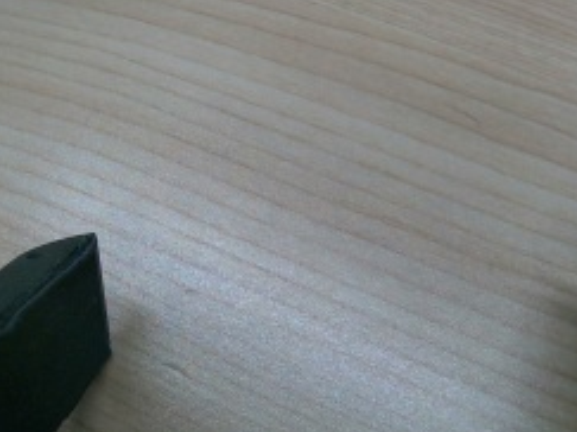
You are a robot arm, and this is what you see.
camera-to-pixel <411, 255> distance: 4.1 inches
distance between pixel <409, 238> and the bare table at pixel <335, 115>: 1.4 inches
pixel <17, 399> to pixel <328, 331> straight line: 2.1 inches
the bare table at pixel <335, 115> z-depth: 4.8 inches
